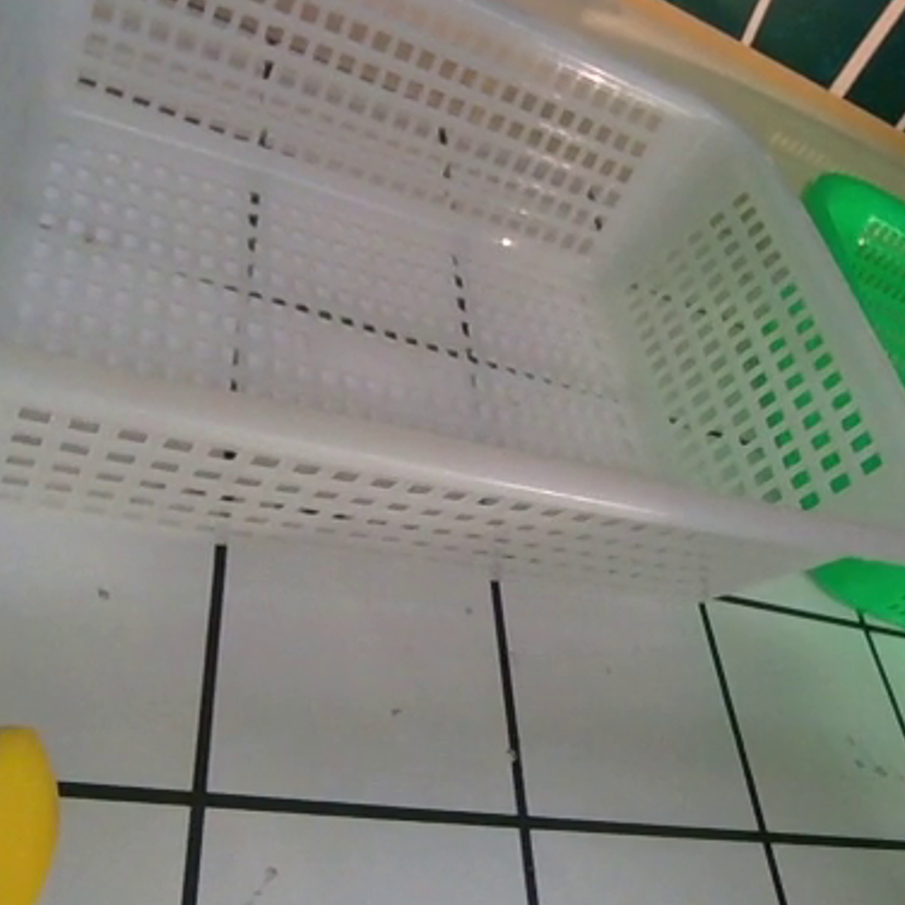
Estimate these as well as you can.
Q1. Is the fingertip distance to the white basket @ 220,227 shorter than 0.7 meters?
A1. Yes.

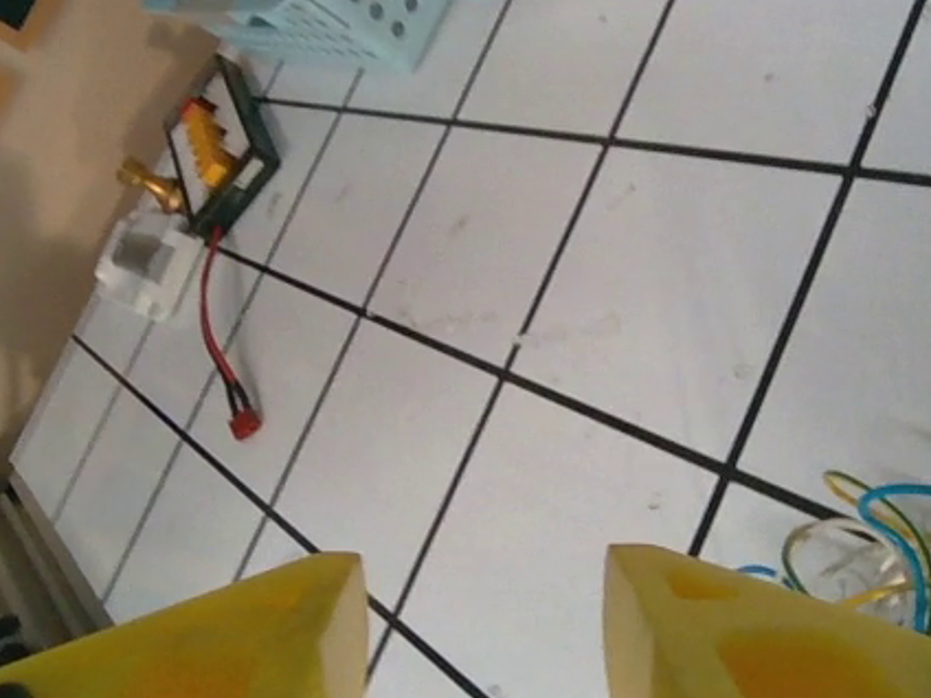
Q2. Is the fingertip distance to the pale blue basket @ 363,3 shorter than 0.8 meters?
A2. Yes.

